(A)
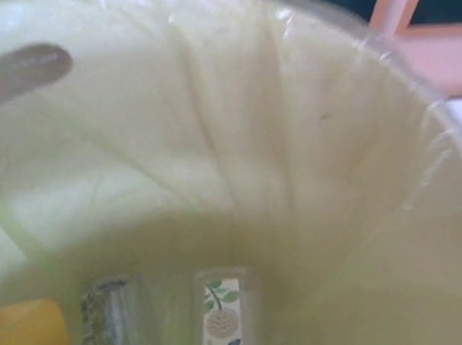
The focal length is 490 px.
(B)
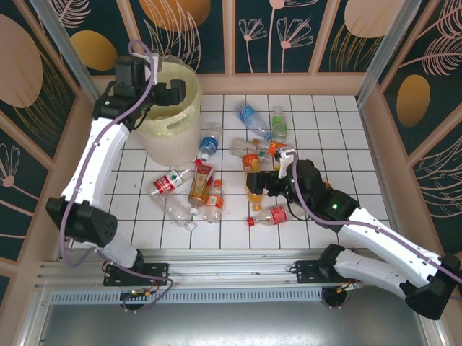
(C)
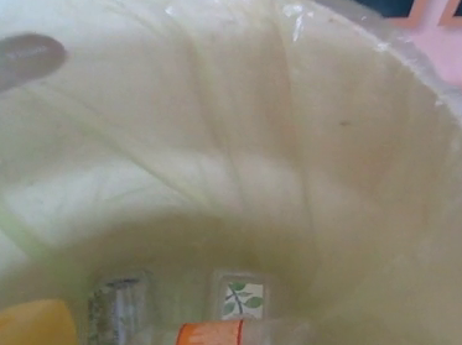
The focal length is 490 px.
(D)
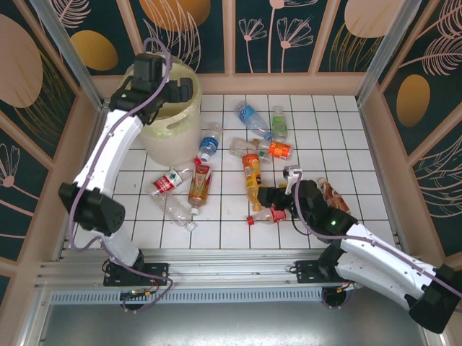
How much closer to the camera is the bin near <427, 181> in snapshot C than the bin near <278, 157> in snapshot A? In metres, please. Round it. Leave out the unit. 0.12
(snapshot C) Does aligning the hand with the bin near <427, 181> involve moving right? Yes
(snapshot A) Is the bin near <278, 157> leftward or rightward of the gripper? left
